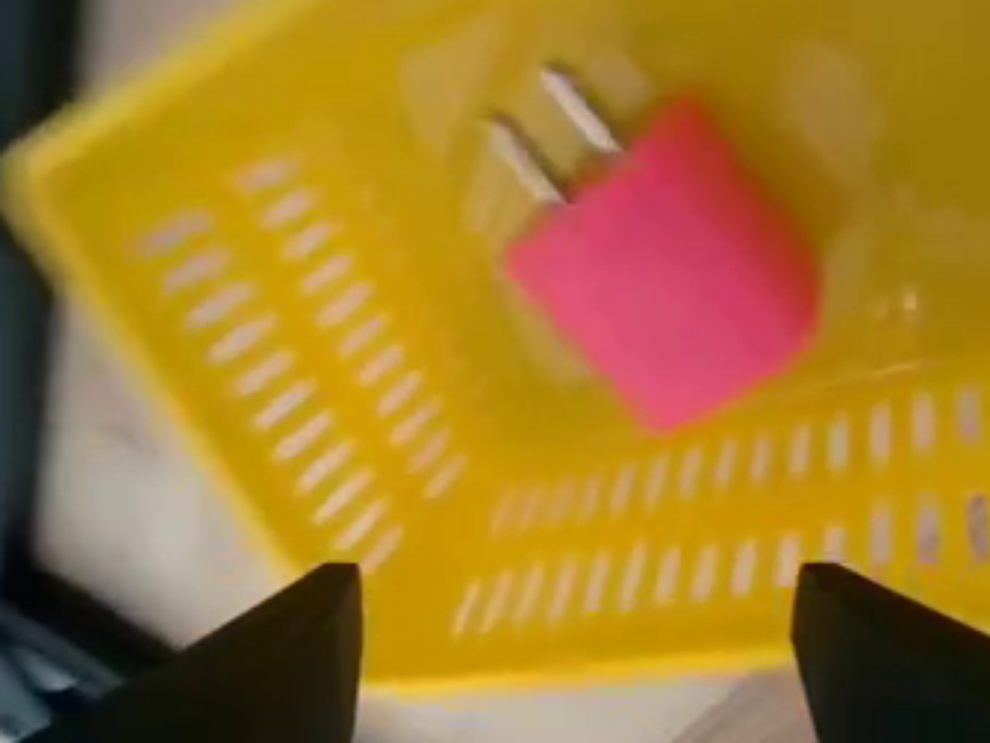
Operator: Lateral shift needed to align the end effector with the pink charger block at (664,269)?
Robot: right: 17 mm
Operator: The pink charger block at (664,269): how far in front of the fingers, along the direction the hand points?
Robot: 59 mm
